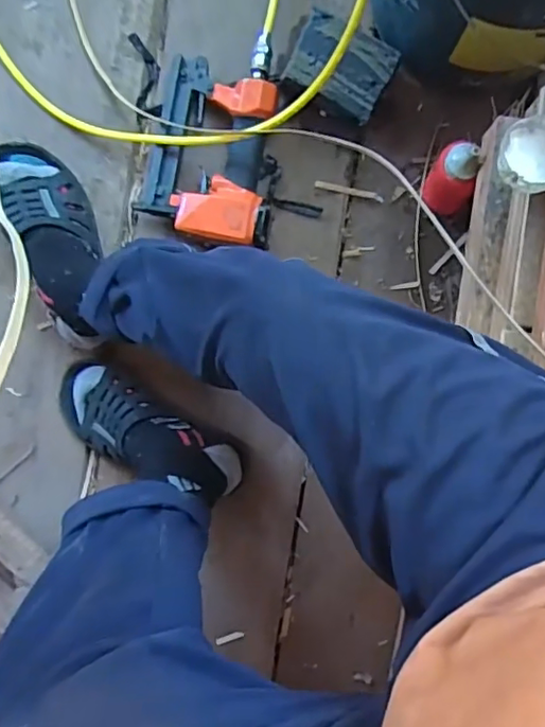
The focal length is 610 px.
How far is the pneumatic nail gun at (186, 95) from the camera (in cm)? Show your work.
Endpoints: (261, 33), (242, 244)
True span: about 25.2 cm
Span in the image = sqrt((261 - 242)^2 + (244 - 33)^2) = 212 px
Distance from the camera = focal length * true span / span in the image = 610 * 25.2 / 212 = 72.5 cm
